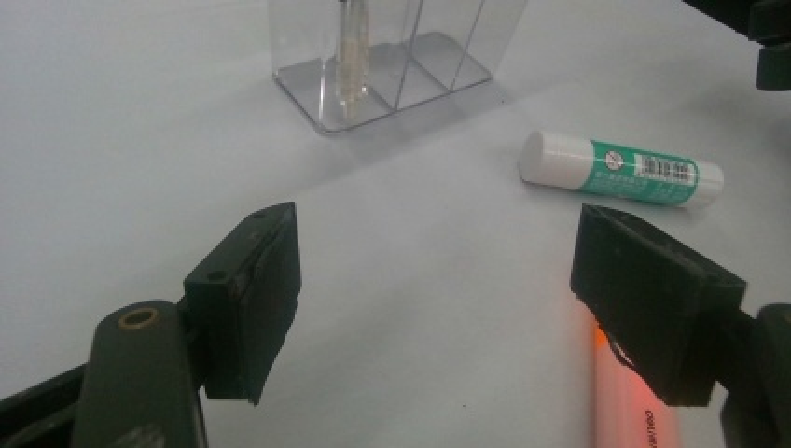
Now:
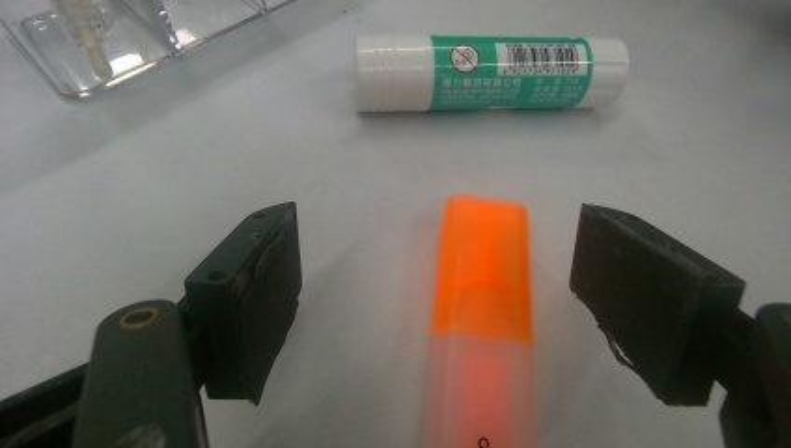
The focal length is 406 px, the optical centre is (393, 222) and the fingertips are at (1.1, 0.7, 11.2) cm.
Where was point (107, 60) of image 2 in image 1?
[356, 113]
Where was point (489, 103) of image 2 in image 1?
[620, 192]
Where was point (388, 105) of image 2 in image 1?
[553, 181]
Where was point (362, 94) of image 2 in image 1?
[538, 171]
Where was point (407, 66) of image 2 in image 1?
[576, 157]
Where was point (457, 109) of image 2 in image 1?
[596, 192]
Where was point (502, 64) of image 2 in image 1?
[638, 169]
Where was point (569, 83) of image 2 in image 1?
[680, 189]
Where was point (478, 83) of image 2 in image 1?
[619, 178]
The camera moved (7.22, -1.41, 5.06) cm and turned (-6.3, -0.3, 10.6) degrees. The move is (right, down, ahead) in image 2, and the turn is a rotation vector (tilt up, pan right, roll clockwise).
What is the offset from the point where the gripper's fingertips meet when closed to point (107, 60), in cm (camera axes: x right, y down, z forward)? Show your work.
In image 1: (356, 113)
Lens distortion: small
With the camera's turn undone = (356, 113) rotated by (6.3, 0.3, -10.6) degrees = (333, 73)
Disparity in x = 333 - 107 = 226 px
Pixels from centre = 333 - 393 = -60 px
Depth = (focal length * move right - pixels from centre * move ahead) / disparity = (406 * 7.22 - (-60) * 5.06) / 226 = (2931.32 - (-303.6)) / 226 = 3234.92 / 226 = 14.3 cm
Right of the camera ~ -10.2 cm
Down from the camera ~ -5.8 cm
From the fingertips = (right, down, depth) - fingertips = (-10.2, -5.8, 14.3) - (1.1, 0.7, 11.2) = (-11.3, -6.5, 3.1) cm
Between the fingers? no
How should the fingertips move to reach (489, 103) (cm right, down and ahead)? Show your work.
In image 1: (620, 192)
Lens distortion: small
With the camera's turn undone = (620, 192) rotated by (6.3, 0.3, -10.6) degrees = (614, 104)
Disparity in x = 614 - 489 = 125 px
Pixels from centre = 614 - 393 = 221 px
Depth = (focal length * move right - pixels from centre * move ahead) / disparity = (406 * 7.22 - 221 * 5.06) / 125 = (2931.32 - 1118.26) / 125 = 1813.06 / 125 = 14.5 cm
Right of the camera = (x - centre x) * depth / focal length = (489 - 393) * 14.5 / 406 = 3.4 cm
Down from the camera = (y - centre y) * depth / focal length = (103 - 222) * 14.5 / 406 = -4.2 cm
From the fingertips = (right, down, depth) - fingertips = (3.4, -4.2, 14.5) - (1.1, 0.7, 11.2) = (2.3, -4.9, 3.3) cm
Between the fingers? no
